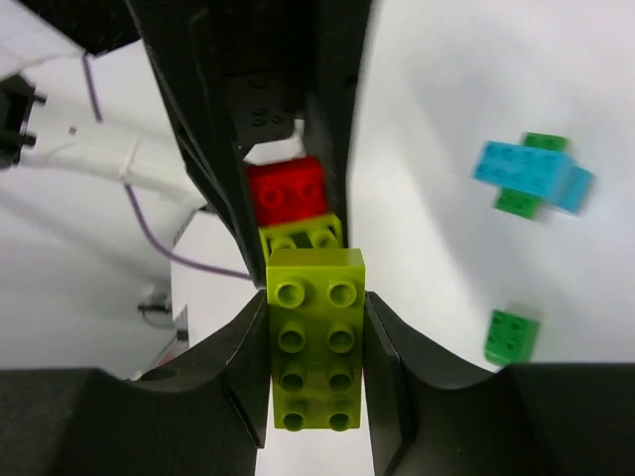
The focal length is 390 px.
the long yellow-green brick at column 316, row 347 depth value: 0.13 metres
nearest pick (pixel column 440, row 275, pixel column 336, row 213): pixel column 336, row 213
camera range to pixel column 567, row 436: 0.03 metres
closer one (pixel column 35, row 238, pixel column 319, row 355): pixel column 319, row 355
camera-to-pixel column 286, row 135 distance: 0.21 metres
